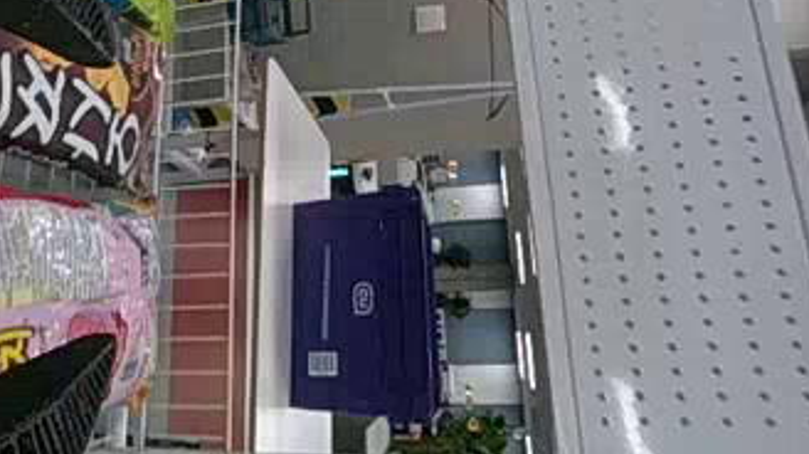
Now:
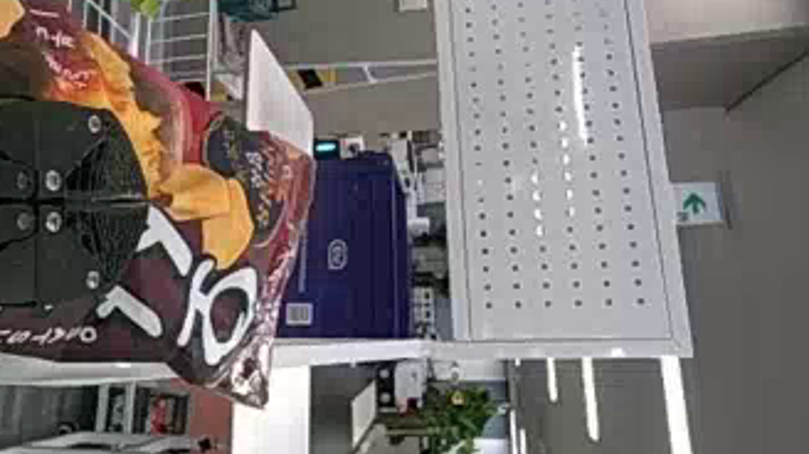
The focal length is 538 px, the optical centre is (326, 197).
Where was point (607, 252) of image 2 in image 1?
[760, 357]
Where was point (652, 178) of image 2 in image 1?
out of view
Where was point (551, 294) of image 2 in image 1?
[686, 411]
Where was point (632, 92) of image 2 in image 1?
[777, 147]
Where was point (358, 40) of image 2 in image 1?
[375, 64]
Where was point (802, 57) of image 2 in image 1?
out of view
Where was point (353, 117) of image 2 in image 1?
[370, 144]
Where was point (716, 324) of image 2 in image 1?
hidden
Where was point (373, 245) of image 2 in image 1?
[403, 288]
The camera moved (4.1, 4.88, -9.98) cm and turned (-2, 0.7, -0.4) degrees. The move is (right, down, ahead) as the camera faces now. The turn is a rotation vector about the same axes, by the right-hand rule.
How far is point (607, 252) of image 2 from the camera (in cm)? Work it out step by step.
In image 1: (760, 357)
Lens distortion: small
Without the rotation = (760, 357) rotated by (2, -0.7, 0.4) degrees = (744, 338)
Disparity in x = 744 - 607 = 137 px
Pixels from centre = 744 - 326 = 418 px
Depth = (focal length × move right - pixels from centre × move ahead) / disparity = (538 × 4.1 - 418 × (-9.98)) / 137 = (2205.8 - (-4171.64)) / 137 = 6377.44 / 137 = 46.6 cm
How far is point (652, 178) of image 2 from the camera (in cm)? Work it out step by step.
In image 1: out of view, so can't triangulate
Estimated depth ≈ 46.7 cm
